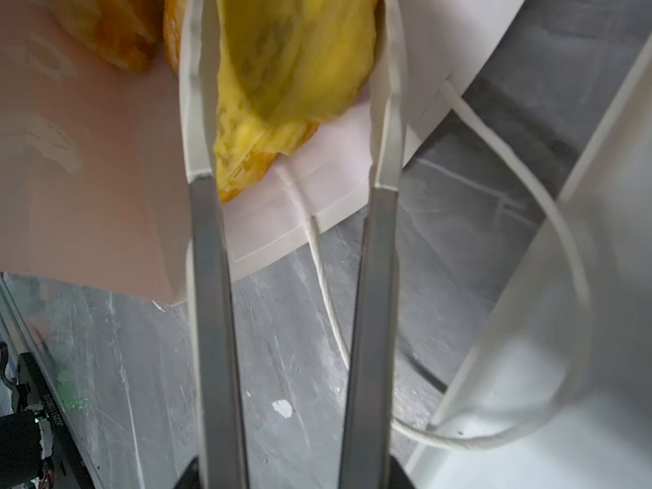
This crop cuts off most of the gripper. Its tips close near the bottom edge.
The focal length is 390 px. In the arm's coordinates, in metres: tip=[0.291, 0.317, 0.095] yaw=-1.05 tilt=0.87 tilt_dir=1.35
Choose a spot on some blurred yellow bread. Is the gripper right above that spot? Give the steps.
Blurred yellow bread: at (288, 40)
Going straight down, the gripper lands at: (419, 400)
Error right in the picture ≈ -0.018 m
Error up in the picture ≈ 0.121 m
Picture right, in the arm's axes = (cos(yaw), sin(yaw)) = (cos(-1.05), sin(-1.05)) = (0.498, -0.867)
Picture up, in the arm's axes = (-sin(yaw), cos(yaw)) = (0.867, 0.498)
Move = error right × picture right + error up × picture up = -0.018 × (0.498, -0.867) + 0.121 × (0.867, 0.498) = (0.096, 0.076) m
Goal = tip + move = (0.291, 0.317) + (0.096, 0.076) = (0.387, 0.393) m
Distance to move = √(0.096² + 0.076²) = 0.122 m
Lined up (within 0.02 m)? 0.122 ≥ 0.02, so no
